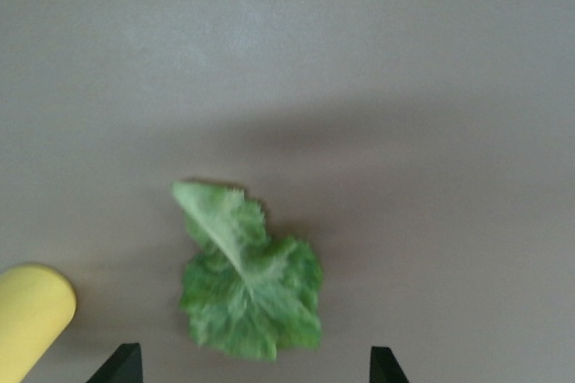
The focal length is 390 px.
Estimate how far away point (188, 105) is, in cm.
27.6
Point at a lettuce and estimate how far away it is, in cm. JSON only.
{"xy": [252, 283], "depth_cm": 30.3}
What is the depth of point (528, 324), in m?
0.348
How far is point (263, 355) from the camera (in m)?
0.332
